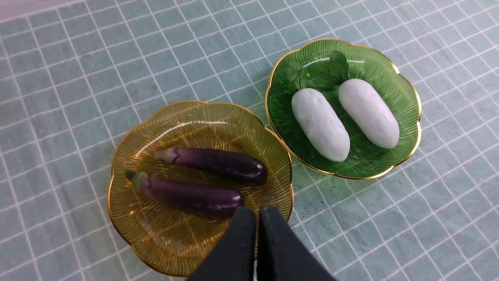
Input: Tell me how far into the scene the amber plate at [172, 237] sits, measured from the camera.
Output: 47.7 centimeters or so.
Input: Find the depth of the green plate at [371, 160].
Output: Approximately 55.3 centimeters.
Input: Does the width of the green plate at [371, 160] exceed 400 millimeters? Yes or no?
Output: No
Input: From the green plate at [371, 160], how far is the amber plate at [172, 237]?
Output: Just about 32.1 centimeters.
